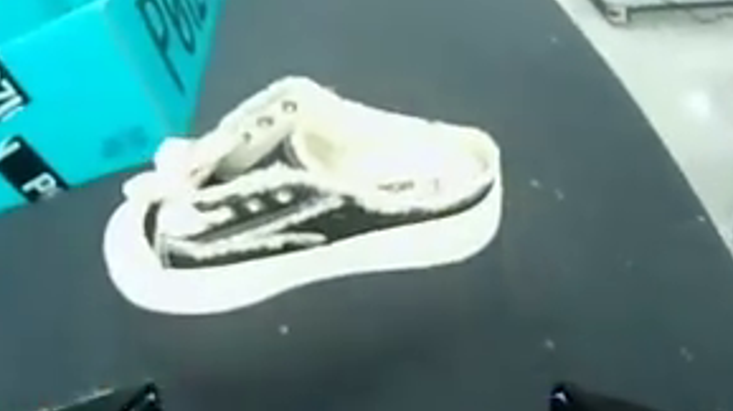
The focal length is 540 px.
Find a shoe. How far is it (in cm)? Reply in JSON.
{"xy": [313, 186], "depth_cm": 26.8}
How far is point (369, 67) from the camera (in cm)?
47.5
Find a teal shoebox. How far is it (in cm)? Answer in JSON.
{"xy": [69, 72], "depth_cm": 36.7}
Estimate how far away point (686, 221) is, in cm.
29.9
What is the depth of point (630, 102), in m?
0.378
